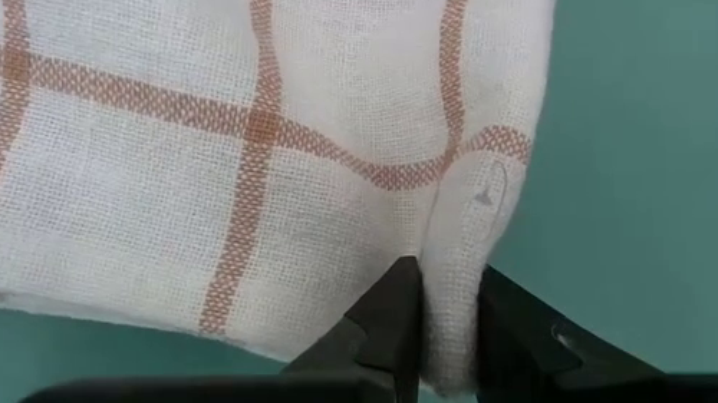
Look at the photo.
3D dist the spot at pixel (13, 7) to the spot at pixel (221, 287)	9 centimeters
additional distance the spot at pixel (562, 212) beyond the spot at pixel (23, 248)	3 centimeters
the spot at pixel (213, 261) camera depth	12 centimeters
